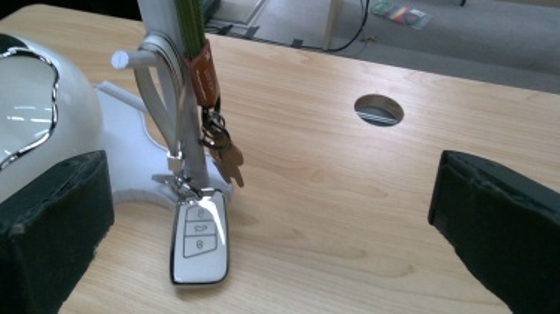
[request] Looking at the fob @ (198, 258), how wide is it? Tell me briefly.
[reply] About 36 millimeters.
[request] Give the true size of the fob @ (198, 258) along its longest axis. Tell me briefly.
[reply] around 57 millimeters
